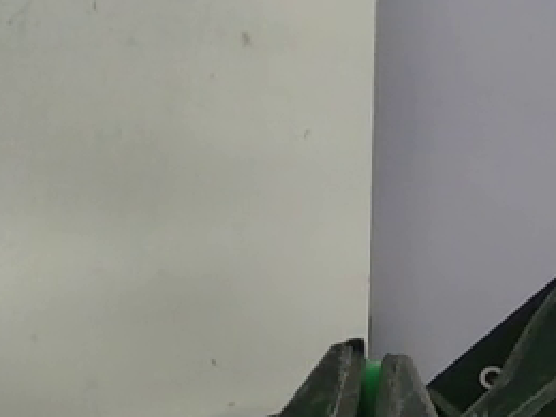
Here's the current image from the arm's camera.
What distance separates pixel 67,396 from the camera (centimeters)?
Around 58.1 centimeters
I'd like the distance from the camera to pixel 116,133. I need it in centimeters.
Around 61.0 centimeters
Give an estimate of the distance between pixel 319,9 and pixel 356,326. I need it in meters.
Around 0.305 meters
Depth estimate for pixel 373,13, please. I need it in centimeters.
Around 84.6 centimeters
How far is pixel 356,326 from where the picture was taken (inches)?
Around 32.8 inches
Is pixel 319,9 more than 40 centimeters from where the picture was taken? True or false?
True
